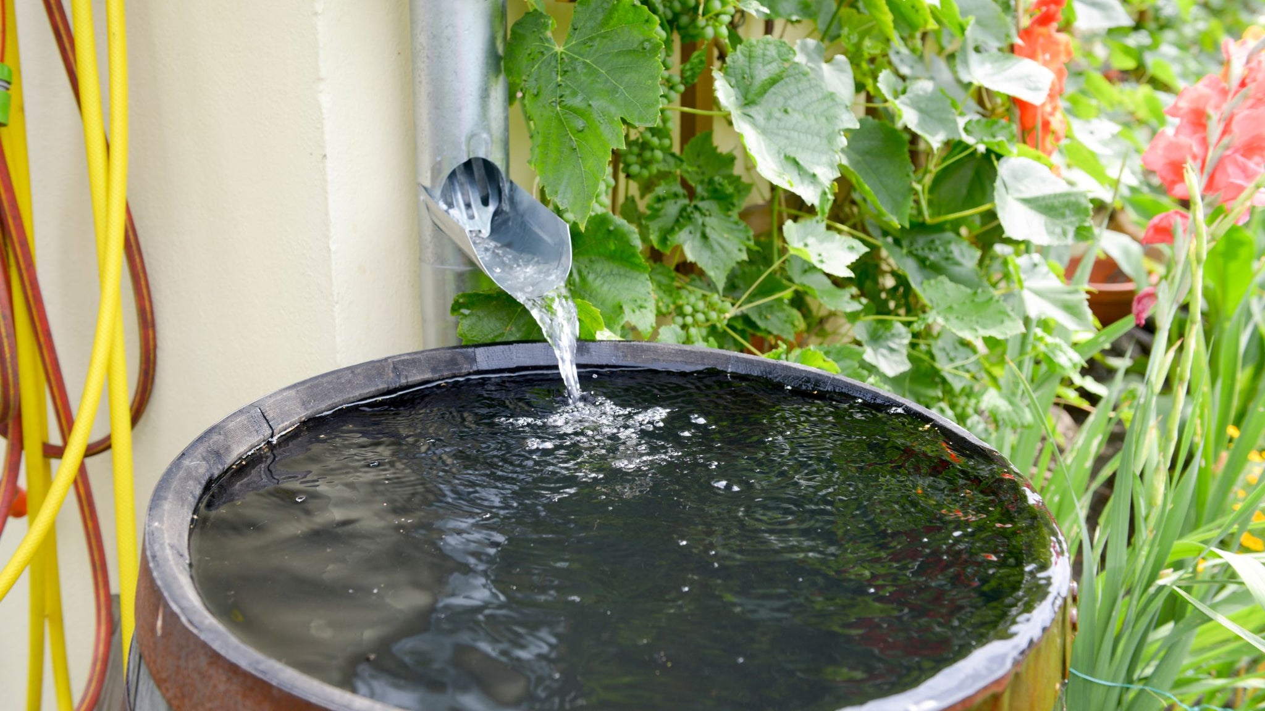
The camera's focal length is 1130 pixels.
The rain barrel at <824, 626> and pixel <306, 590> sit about 0.318 m from each other.
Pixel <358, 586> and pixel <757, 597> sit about 0.249 m from each other.
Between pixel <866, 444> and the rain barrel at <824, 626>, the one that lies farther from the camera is pixel <866, 444>.
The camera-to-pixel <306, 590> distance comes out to 0.700 m.
